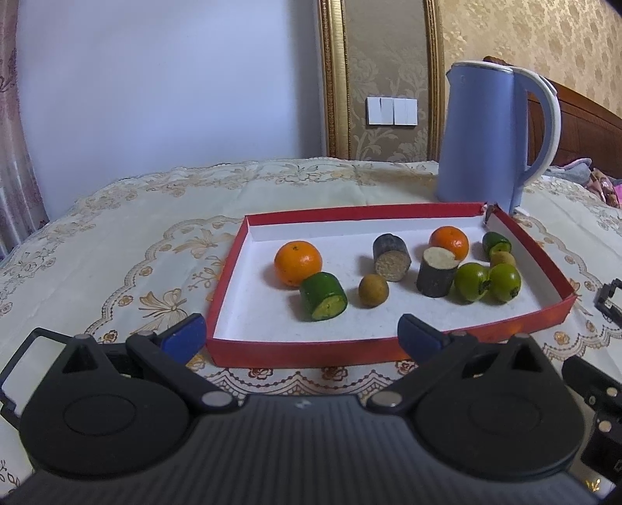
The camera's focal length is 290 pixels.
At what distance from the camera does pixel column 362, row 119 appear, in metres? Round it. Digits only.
0.83
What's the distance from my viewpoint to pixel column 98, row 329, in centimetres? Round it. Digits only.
22
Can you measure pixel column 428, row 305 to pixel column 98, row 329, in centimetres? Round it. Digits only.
31
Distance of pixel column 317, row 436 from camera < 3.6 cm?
No.
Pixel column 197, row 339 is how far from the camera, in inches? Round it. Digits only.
5
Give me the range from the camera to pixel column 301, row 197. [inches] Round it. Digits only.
18
